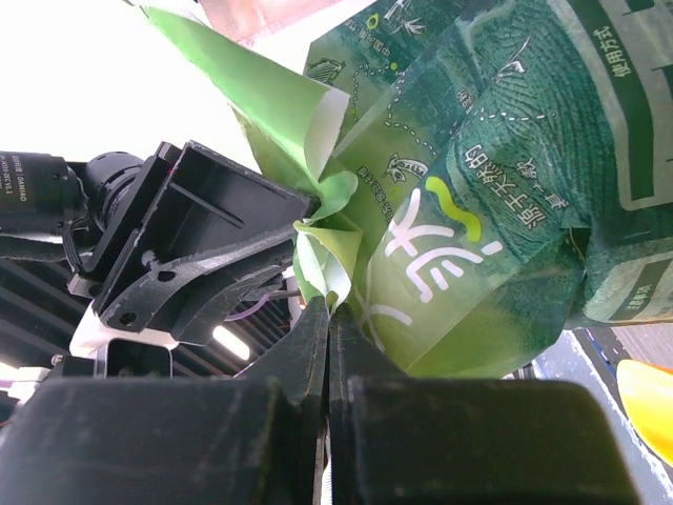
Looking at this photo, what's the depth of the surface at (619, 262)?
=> 12.4 centimetres.
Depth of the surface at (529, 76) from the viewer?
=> 11.9 centimetres.
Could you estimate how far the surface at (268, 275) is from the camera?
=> 20.9 centimetres.
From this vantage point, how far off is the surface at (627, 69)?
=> 10.8 centimetres.
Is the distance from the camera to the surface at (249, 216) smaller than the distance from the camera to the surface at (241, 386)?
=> No.
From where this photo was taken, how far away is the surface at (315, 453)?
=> 6.1 centimetres.
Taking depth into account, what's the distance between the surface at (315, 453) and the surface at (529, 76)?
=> 11.6 centimetres.
